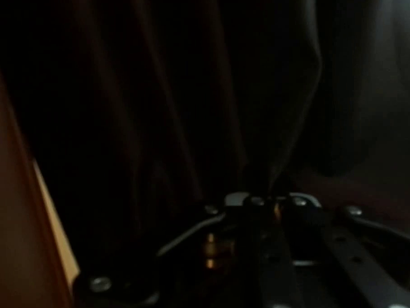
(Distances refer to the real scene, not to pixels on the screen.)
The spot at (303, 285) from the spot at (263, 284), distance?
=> 0.017 m
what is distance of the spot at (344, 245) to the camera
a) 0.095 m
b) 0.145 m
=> a)
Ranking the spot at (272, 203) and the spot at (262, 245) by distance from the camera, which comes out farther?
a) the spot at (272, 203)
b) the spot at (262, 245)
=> a)
